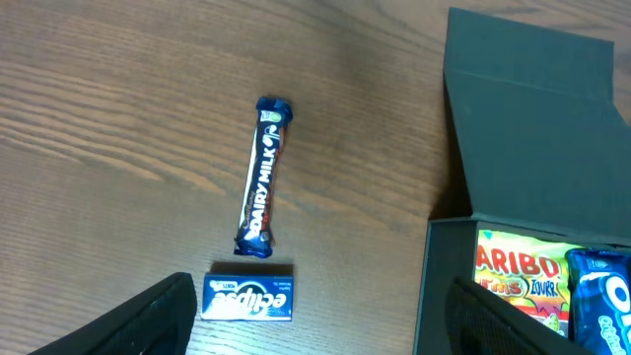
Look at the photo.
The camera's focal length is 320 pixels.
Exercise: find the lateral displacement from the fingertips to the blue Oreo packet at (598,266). Right 0.26 m.
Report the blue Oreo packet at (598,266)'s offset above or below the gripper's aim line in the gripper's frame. Down 0.13 m.
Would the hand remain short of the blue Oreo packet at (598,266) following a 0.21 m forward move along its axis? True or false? False.
